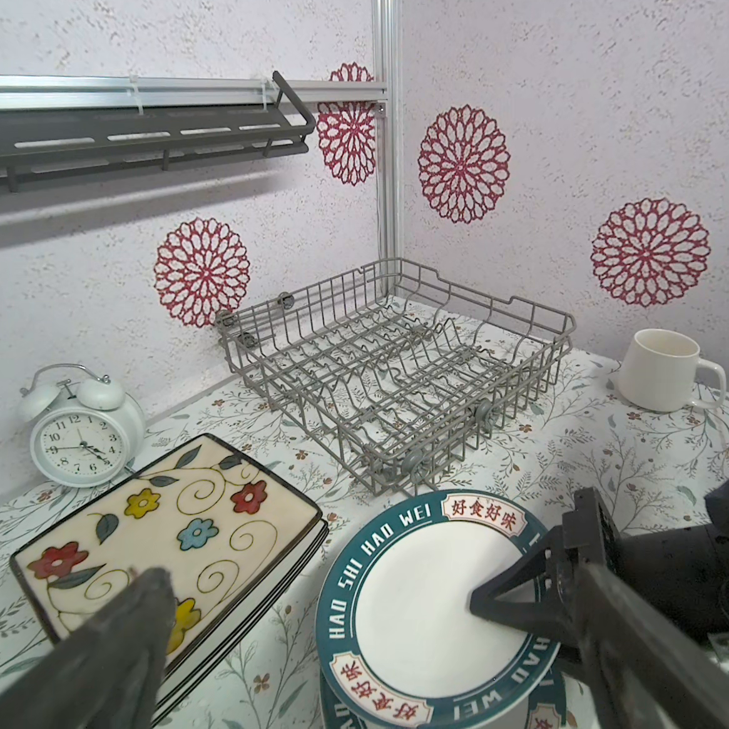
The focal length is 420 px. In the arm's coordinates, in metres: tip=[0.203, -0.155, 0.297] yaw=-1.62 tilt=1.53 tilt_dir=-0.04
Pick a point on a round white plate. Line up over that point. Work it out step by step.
Round white plate: pixel (421, 664)
Going straight down, the gripper lands: below the image
Gap right in the image ≈ 0.021 m
Gap up in the image ≈ 0.091 m
Image right, in the arm's axes = (cos(yaw), sin(yaw)) = (cos(-1.62), sin(-1.62)) = (-0.049, -0.999)
Image up, in the arm's axes = (-sin(yaw), cos(yaw)) = (0.999, -0.049)
Move = gap right × image right + gap up × image up = 0.021 × (-0.049, -0.999) + 0.091 × (0.999, -0.049) = (0.090, -0.025) m
Goal = tip + move = (0.203, -0.155) + (0.090, -0.025) = (0.293, -0.180) m
Length of the move = √(0.090² + (-0.025)²) = 0.093 m
Lined up before the move (within 0.02 m)? 0.093 ≥ 0.02, so no
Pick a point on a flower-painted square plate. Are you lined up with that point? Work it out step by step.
Flower-painted square plate: pixel (204, 516)
Going straight down, the gripper lands: below the image
Gap right in the image ≈ -0.186 m
Gap up in the image ≈ 0.245 m
Image right, in the arm's axes = (cos(yaw), sin(yaw)) = (cos(-1.62), sin(-1.62)) = (-0.049, -0.999)
Image up, in the arm's axes = (-sin(yaw), cos(yaw)) = (0.999, -0.049)
Move = gap right × image right + gap up × image up = -0.186 × (-0.049, -0.999) + 0.245 × (0.999, -0.049) = (0.254, 0.174) m
Goal = tip + move = (0.203, -0.155) + (0.254, 0.174) = (0.457, 0.019) m
Length of the move = √(0.254² + 0.174²) = 0.308 m
Lined up (within 0.02 m)? 0.308 ≥ 0.02, so no
